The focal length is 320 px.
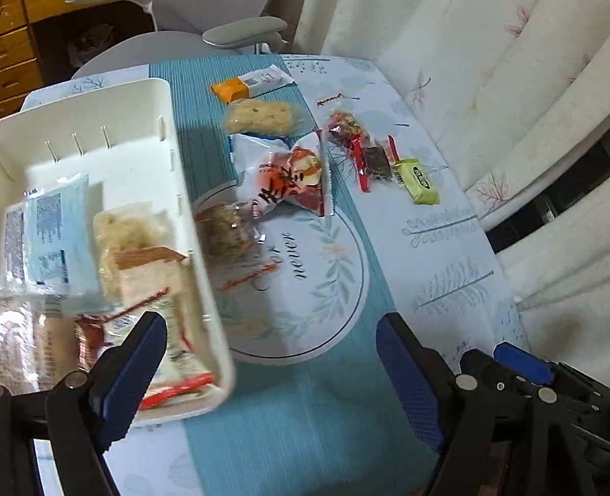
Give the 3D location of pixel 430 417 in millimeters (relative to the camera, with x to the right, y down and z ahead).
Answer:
(35, 46, 72)

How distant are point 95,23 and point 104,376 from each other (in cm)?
173.7

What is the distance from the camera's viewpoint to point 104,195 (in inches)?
11.34

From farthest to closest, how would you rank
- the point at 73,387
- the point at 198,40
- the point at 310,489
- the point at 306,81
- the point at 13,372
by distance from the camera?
the point at 198,40, the point at 306,81, the point at 310,489, the point at 13,372, the point at 73,387

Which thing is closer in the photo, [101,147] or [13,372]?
[13,372]

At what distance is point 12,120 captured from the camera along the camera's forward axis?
0.207 m

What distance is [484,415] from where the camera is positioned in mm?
63

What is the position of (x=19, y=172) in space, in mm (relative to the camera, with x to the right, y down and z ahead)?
(-350, -90, 261)

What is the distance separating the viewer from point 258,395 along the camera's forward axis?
249mm

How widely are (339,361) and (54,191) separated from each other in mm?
334

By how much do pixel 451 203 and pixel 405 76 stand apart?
0.259 meters

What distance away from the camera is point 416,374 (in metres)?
0.084

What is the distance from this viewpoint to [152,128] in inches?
12.54

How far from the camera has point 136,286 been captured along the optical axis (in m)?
0.225

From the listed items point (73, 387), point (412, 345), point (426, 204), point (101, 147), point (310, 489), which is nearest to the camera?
point (73, 387)

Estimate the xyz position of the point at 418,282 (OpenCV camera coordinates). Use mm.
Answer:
(130, 40, 342)

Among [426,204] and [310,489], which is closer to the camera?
[310,489]

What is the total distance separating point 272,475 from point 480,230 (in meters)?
0.403

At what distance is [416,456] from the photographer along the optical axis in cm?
25.5

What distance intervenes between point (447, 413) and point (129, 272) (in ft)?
0.794

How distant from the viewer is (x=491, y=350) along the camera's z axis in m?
0.329

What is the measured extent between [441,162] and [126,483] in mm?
565

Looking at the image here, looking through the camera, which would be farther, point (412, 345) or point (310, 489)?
point (310, 489)
